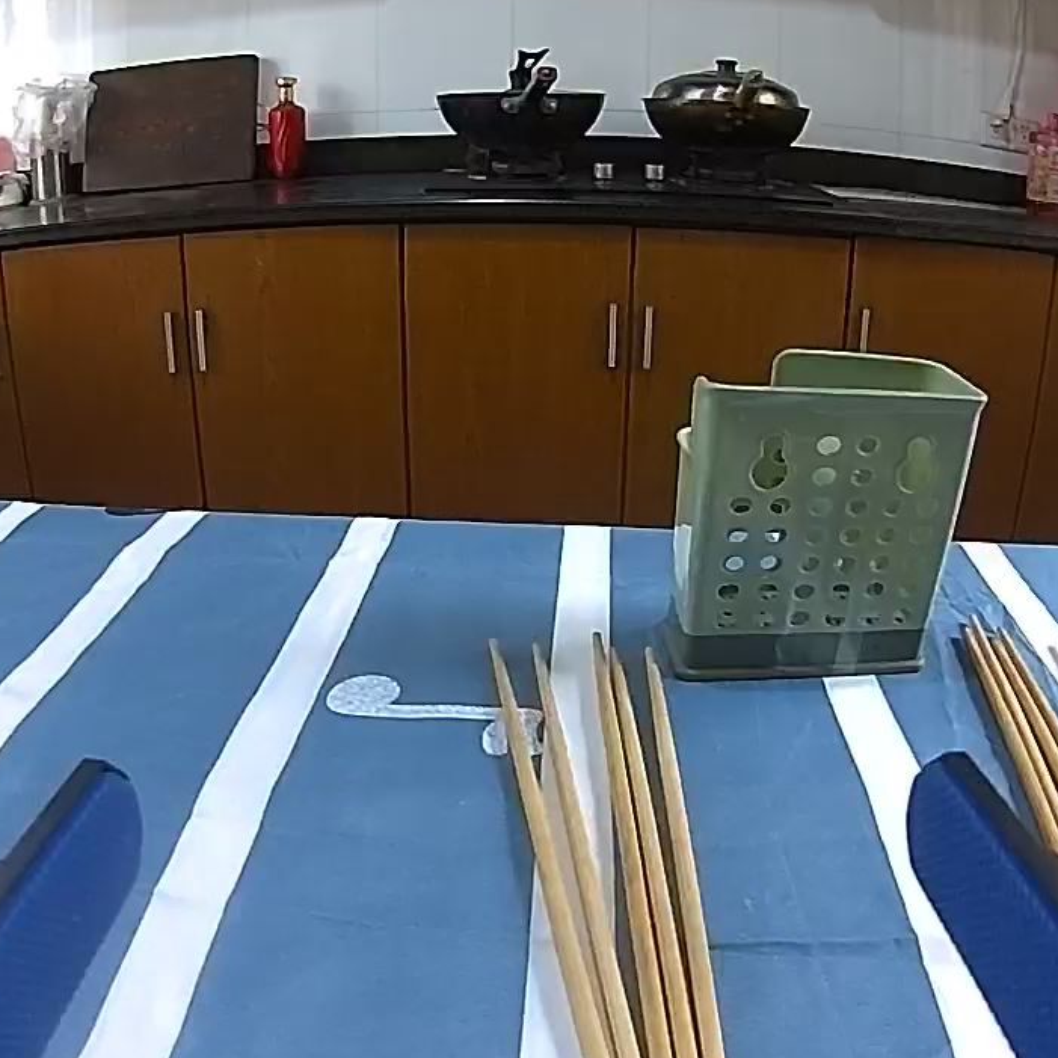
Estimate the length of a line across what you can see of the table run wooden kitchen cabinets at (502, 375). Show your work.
Actual size: about 35.8 cm
Opposite edges: (406, 375), (618, 375)
Size in pixels = 618 - 406 = 212 px
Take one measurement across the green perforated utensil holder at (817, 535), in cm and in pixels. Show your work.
Actual size: about 15.8 cm
Opposite edges: (803, 677), (841, 352)
Size in pixels = sqrt((841 - 803)^2 + (677 - 352)^2) = 327 px
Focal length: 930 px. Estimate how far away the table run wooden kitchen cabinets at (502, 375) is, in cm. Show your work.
Depth = focal length * actual size / size in pixels = 930 * 35.8 / 212 = 157.0 cm
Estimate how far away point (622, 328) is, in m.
1.524
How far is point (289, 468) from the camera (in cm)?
161.8
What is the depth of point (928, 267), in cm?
147.6
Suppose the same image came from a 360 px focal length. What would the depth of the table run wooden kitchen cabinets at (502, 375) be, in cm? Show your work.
Depth = focal length * actual size / size in pixels = 360 * 35.8 / 212 = 60.8 cm
